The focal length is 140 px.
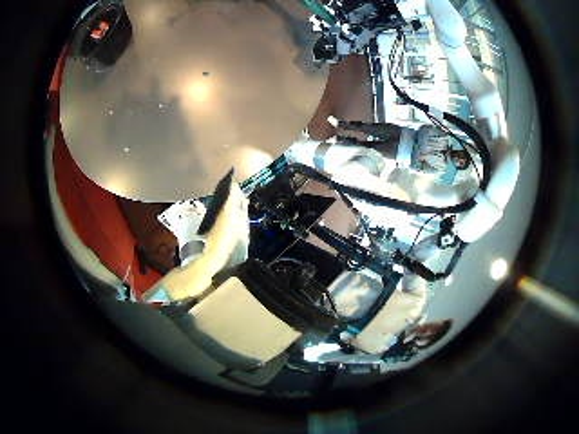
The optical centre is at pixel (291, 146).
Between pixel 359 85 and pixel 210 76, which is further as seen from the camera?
pixel 359 85

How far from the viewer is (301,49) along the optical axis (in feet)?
1.199

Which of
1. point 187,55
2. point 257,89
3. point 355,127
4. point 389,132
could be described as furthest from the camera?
point 355,127

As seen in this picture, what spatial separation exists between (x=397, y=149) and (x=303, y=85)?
114.3cm

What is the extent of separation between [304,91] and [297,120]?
0.095 meters

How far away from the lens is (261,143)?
0.350 metres

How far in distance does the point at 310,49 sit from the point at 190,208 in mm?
599

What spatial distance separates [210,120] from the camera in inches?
10.20

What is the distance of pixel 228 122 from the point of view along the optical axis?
28.5cm

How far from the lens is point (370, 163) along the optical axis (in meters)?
0.293

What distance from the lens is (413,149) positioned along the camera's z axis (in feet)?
2.963

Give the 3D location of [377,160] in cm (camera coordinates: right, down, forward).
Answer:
(22.0, 3.3, 31.6)

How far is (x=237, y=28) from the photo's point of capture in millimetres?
239

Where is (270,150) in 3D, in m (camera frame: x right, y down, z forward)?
(-0.058, 0.011, 0.372)

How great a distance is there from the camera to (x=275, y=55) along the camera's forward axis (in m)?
0.319

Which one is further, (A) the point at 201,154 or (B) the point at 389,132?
(B) the point at 389,132

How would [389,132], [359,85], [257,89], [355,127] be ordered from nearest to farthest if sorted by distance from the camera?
[257,89], [389,132], [355,127], [359,85]

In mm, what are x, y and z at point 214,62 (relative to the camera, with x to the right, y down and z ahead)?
(-162, -177, 233)

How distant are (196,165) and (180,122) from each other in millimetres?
97

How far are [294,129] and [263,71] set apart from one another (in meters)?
0.185

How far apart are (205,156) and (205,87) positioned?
0.474 ft

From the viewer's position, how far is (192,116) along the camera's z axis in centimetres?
23.3

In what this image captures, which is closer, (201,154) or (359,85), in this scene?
(201,154)
